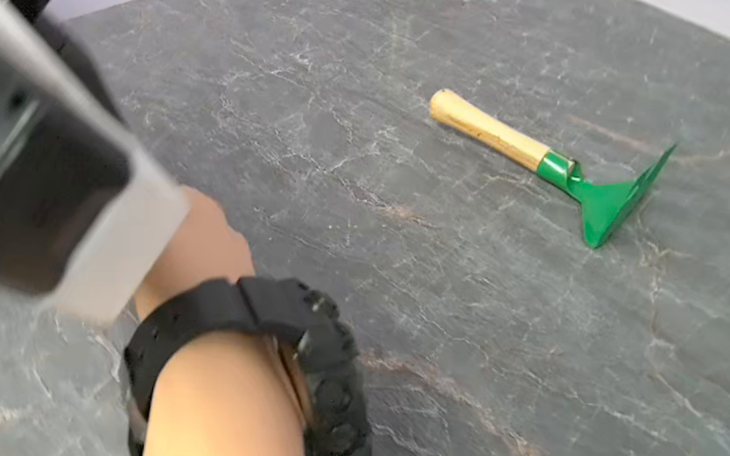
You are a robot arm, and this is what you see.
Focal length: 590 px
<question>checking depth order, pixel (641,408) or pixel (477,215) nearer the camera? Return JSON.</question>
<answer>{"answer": "pixel (641,408)"}</answer>
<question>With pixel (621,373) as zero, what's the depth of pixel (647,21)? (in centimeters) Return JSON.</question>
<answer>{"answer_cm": 27.2}</answer>
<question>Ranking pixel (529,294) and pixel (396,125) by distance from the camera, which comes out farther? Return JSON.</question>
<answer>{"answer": "pixel (396,125)"}</answer>
